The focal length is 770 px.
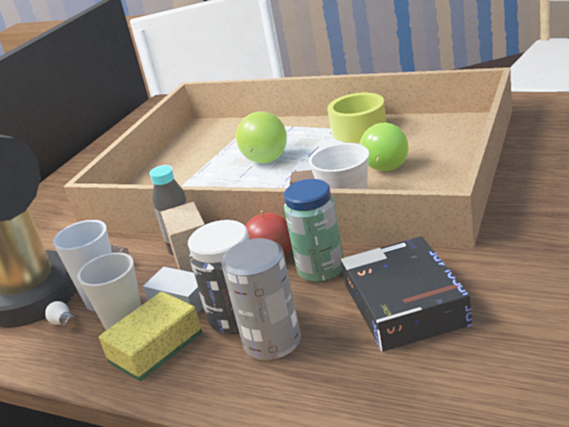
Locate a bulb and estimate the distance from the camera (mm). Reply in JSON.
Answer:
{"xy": [60, 315], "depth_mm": 950}

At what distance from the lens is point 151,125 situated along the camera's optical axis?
1.350m

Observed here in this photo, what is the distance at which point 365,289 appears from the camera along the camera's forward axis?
853mm

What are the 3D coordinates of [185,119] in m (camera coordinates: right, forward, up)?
(-0.188, 1.458, 0.178)

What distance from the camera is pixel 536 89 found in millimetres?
2267

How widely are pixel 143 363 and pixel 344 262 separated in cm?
25.8

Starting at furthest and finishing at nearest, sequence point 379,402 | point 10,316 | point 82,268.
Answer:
1. point 10,316
2. point 82,268
3. point 379,402

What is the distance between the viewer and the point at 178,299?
0.902m

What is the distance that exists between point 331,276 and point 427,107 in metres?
0.479

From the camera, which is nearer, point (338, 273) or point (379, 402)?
point (379, 402)

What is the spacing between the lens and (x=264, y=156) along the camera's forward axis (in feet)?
4.009

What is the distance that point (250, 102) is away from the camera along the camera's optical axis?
55.94 inches

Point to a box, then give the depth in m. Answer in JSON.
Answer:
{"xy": [406, 293], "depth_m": 0.833}

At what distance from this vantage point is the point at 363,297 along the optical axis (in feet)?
2.758

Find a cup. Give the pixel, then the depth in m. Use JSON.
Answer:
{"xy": [114, 292], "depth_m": 0.884}

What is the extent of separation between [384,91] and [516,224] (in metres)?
0.417

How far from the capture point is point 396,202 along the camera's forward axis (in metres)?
0.958

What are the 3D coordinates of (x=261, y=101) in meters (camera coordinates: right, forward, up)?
(-0.043, 1.411, 0.206)

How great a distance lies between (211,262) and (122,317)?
0.486 ft

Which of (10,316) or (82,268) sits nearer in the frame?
(82,268)
